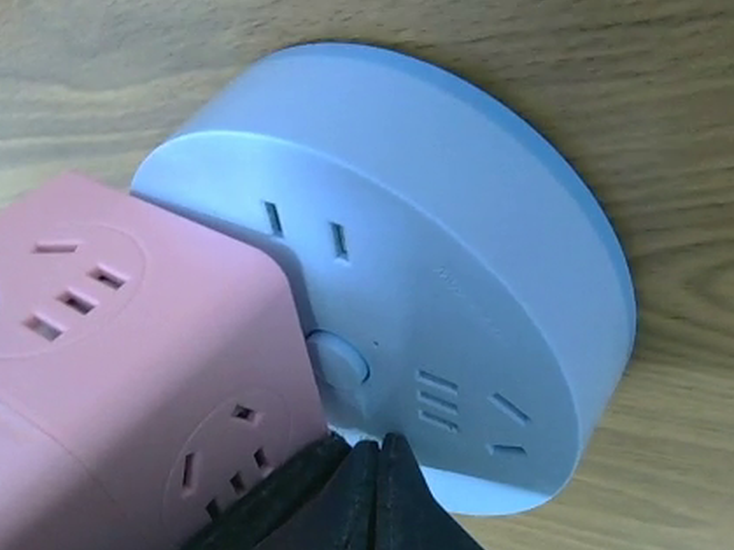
Input: Would the socket at (440, 288) have a smaller row number than the pink cube at (72, 375) in an image array where row 0 is the top?
Output: yes
Input: If this image were projected onto a thin translucent screen, which side of the pink cube at (72, 375) would the socket at (440, 288) seem to be on, right or left, to someone standing behind the screen?
Output: left
Input: Working leftmost-first in the camera view, which should be grasped before the other, the socket at (440, 288) or the pink cube at (72, 375)?
Output: the pink cube
Input: If paint floods the photo upward from the bottom, does the socket at (440, 288) stay clear of it longer than the pink cube at (72, 375)?
Output: yes
